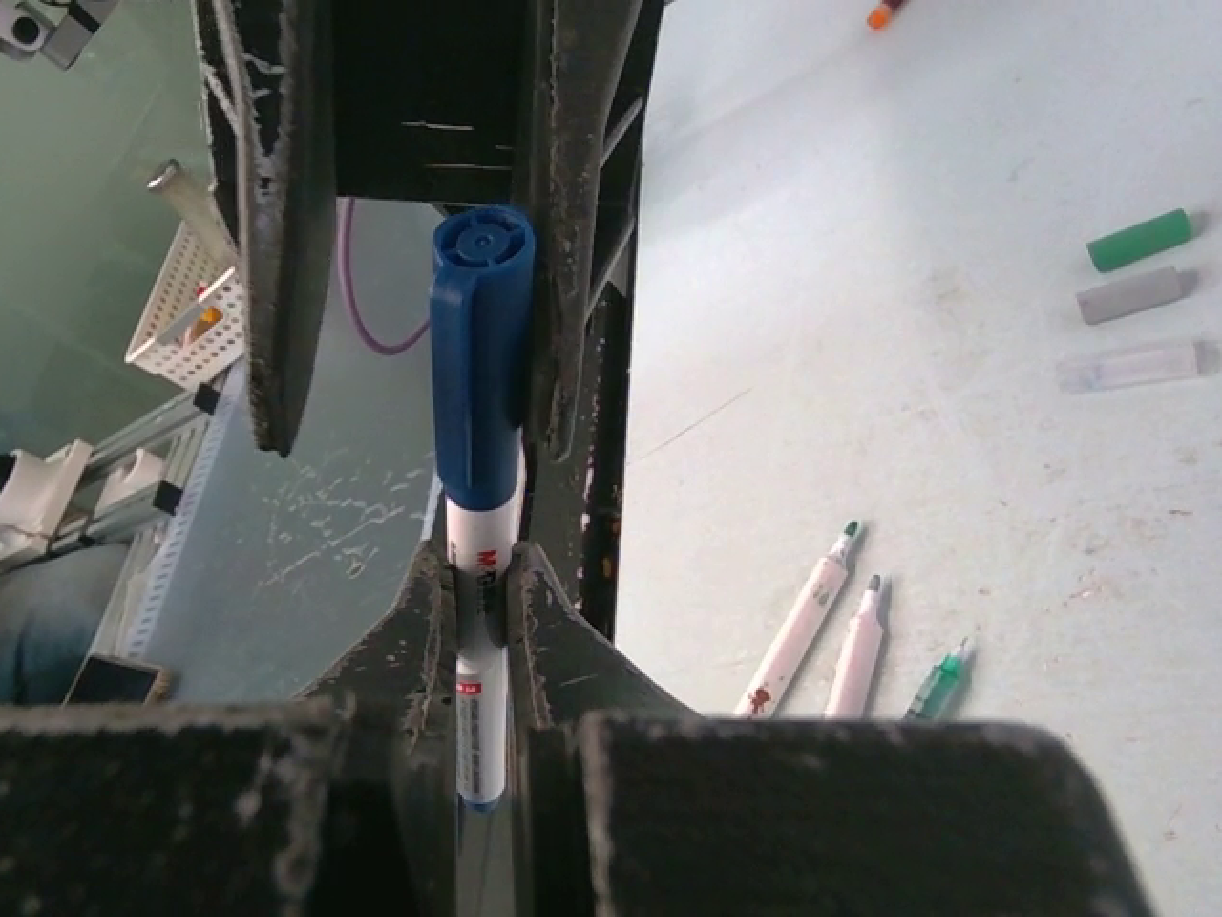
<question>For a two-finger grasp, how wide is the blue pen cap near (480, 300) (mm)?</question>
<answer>Best guess: 11 millimetres.</answer>
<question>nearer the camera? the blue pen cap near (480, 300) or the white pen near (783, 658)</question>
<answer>The blue pen cap.</answer>
